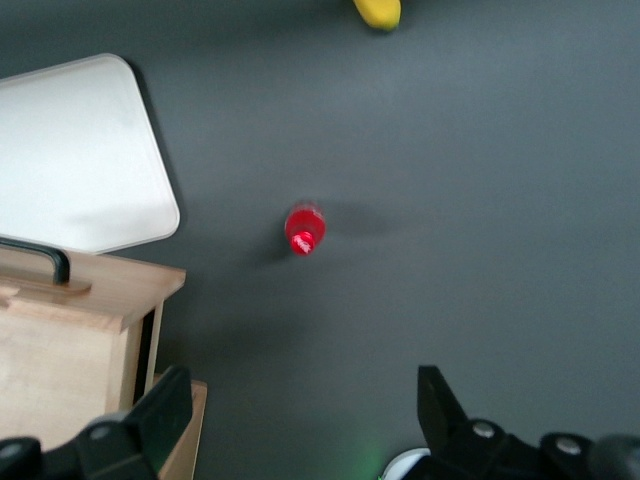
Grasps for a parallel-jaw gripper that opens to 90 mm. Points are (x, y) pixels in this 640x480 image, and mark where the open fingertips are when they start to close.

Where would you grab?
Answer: [[285, 216], [326, 249]]

